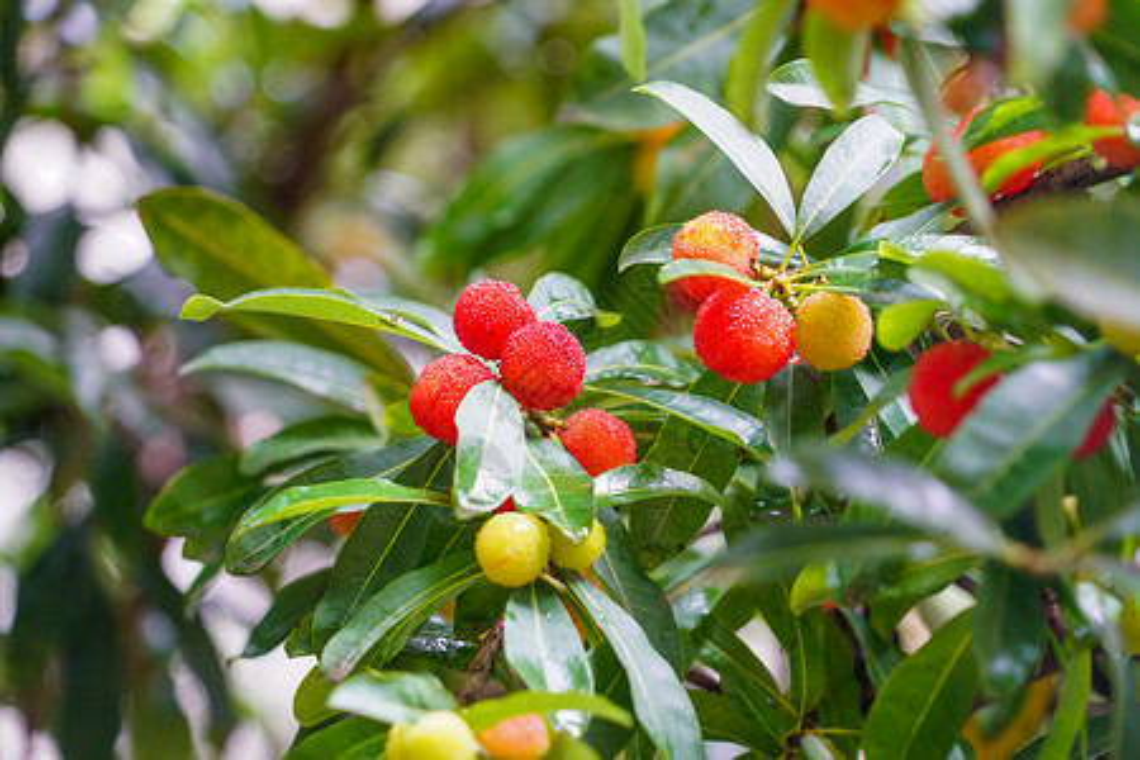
* **point (287,330) / the cluster of bayberry fruit at (535,391) distance:** 0.217 m.
* **sensor-to-unripe green fruit at (513,548) distance:** 0.387 m.
* **range to the narrow green leaf at (396,614):** 0.391 m.
* **the yellow bayberry at (832,330) depth from viewpoint:** 0.407 m.
* **the green leaf at (330,312) distance to camera:** 0.424 m.
* **measured depth of point (540,507):** 0.385 m.
